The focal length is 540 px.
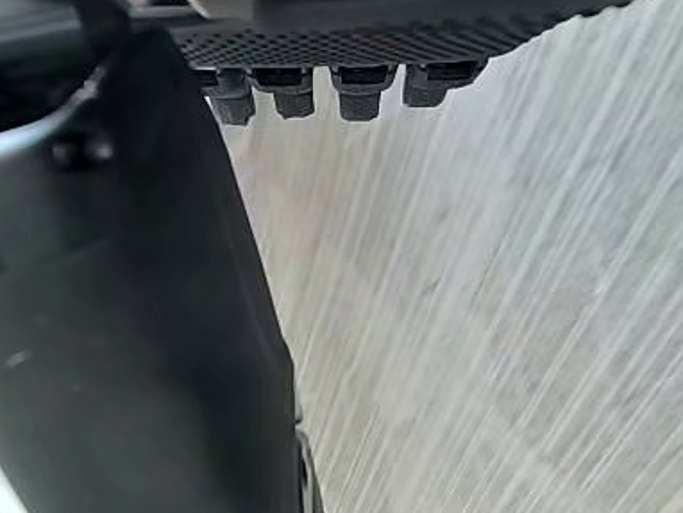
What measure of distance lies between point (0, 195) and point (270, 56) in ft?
0.179

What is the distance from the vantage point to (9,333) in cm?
5.2

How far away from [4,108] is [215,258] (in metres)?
0.029

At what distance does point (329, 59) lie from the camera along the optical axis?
0.094 m

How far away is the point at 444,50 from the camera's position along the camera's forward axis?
0.092 metres

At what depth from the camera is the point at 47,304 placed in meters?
0.052

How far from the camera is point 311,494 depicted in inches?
3.50

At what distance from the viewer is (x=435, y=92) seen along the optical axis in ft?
0.490

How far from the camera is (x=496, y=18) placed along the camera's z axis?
0.248 feet

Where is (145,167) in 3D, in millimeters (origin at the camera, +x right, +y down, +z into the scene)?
(-20, -9, 54)

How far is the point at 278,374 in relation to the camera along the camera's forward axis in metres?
0.072

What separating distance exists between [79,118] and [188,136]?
0.013 metres

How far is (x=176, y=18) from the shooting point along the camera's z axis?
0.224 feet

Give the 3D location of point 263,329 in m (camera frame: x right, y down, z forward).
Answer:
(-0.010, 0.009, 0.070)

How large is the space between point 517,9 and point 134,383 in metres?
0.067

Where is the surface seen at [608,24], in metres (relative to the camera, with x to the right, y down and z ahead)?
(0.332, -0.289, 0.665)

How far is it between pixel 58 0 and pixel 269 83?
68 mm

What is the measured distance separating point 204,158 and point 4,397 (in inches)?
1.26
